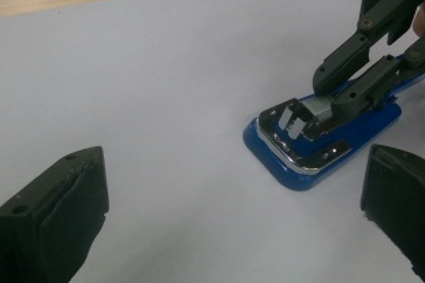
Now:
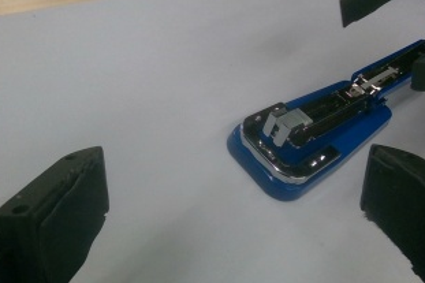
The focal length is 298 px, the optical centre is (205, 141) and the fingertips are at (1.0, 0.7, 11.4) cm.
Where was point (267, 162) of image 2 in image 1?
[282, 153]
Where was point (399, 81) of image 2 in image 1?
[409, 80]
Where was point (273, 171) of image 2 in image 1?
[288, 162]
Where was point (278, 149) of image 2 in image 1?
[292, 142]
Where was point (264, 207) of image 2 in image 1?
[276, 197]
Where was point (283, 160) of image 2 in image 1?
[297, 152]
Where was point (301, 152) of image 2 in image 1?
[314, 145]
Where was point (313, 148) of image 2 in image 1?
[326, 141]
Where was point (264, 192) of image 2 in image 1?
[278, 182]
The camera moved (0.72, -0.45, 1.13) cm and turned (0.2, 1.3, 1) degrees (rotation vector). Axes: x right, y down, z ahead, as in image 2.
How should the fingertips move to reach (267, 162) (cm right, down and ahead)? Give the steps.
In image 1: (282, 153)
Lens distortion: small
Without the rotation = (282, 153) rotated by (-0.2, -1.3, -1) degrees = (275, 153)
Parallax in y = 153 - 162 = -9 px, too small to triangulate
Estimated depth ≈ 16.9 cm
Right of the camera = (x - centre x) * depth / focal length = (267 - 205) * 16.9 / 298 = 3.5 cm
Down from the camera = (y - centre y) * depth / focal length = (162 - 141) * 16.9 / 298 = 1.2 cm
Offset = (right, down, depth) - fingertips = (3.5, 1.2, 16.9) - (1.0, 0.7, 11.4) = (2.5, 0.5, 5.5) cm
Between the fingers? no
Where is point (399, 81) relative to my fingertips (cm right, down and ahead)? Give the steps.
In image 1: (409, 80)
Lens distortion: small
Without the rotation = (409, 80) rotated by (-0.2, -1.3, -1) degrees = (398, 79)
Parallax in y = 79 - 81 = -2 px, too small to triangulate
Estimated depth ≈ 22.3 cm
Right of the camera ≈ 14.7 cm
Down from the camera ≈ -4.5 cm
Offset = (right, down, depth) - fingertips = (14.7, -4.5, 22.3) - (1.0, 0.7, 11.4) = (13.7, -5.2, 10.9) cm
Between the fingers? no
